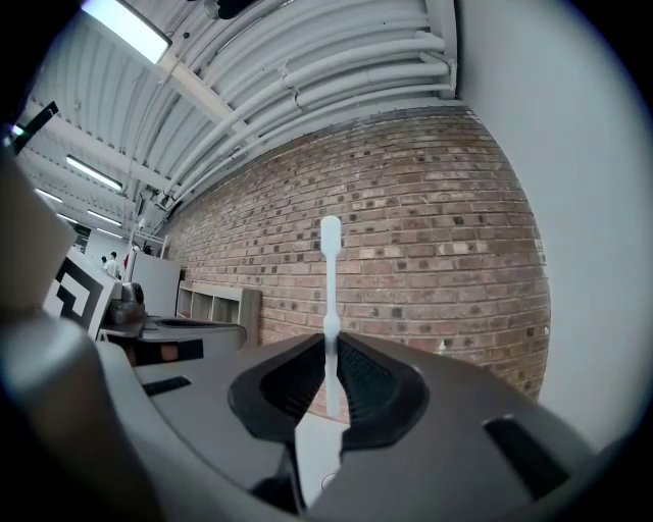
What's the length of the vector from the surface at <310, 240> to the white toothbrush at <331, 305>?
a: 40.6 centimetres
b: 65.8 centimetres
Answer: b
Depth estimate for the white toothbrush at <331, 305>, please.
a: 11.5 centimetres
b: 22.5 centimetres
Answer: a
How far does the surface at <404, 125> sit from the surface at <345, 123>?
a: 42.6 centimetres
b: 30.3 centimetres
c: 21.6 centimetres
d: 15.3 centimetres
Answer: a
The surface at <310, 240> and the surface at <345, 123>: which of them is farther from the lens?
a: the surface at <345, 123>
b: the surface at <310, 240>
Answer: a
